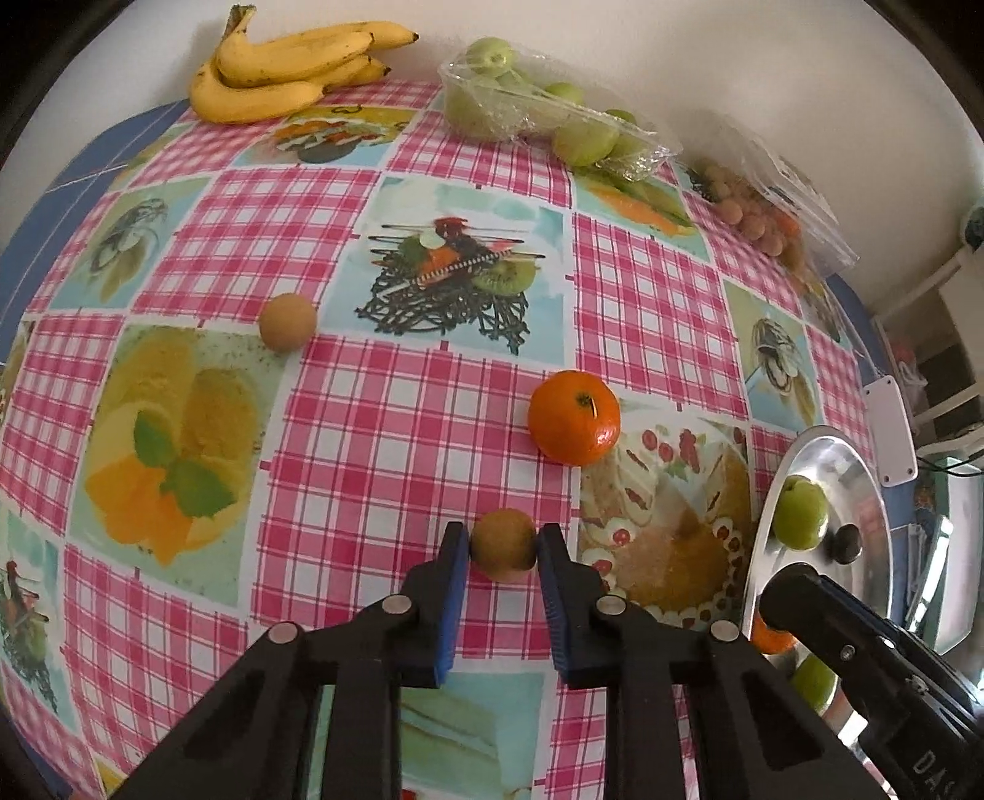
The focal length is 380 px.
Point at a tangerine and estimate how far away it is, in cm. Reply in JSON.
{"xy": [575, 415], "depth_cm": 13.7}
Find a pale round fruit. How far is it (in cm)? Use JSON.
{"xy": [288, 317], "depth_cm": 13.1}
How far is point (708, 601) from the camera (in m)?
0.158
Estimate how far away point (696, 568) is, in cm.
16.3
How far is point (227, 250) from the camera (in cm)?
15.2
